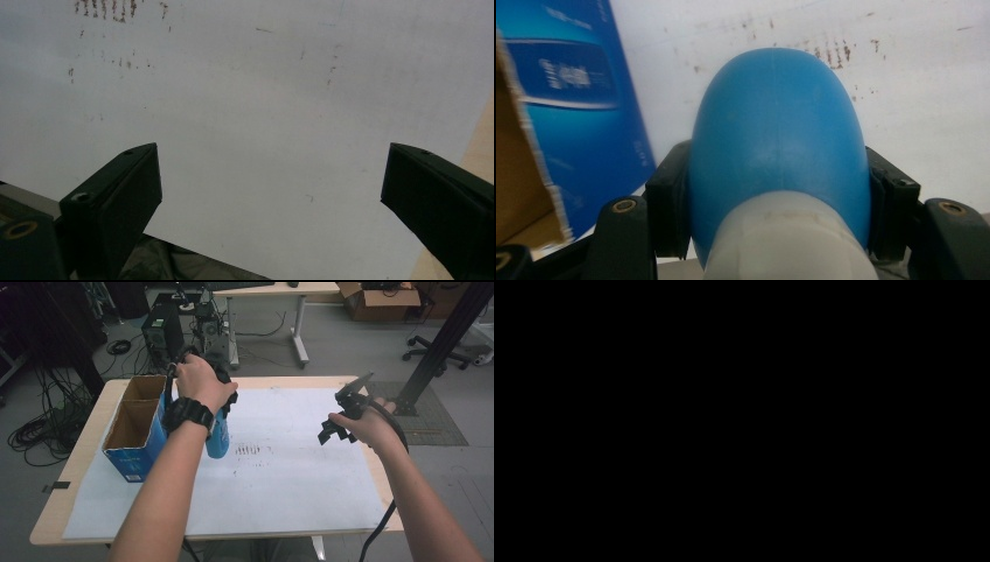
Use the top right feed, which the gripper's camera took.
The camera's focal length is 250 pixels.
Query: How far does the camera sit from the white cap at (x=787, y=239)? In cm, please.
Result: 5.2 cm
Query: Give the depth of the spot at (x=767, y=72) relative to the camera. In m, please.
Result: 0.085 m
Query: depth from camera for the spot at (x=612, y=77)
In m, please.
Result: 0.271 m
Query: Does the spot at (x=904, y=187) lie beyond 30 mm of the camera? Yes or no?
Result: yes
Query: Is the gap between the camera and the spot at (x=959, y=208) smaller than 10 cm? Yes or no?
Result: yes
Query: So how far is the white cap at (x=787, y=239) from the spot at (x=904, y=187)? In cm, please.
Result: 4.3 cm
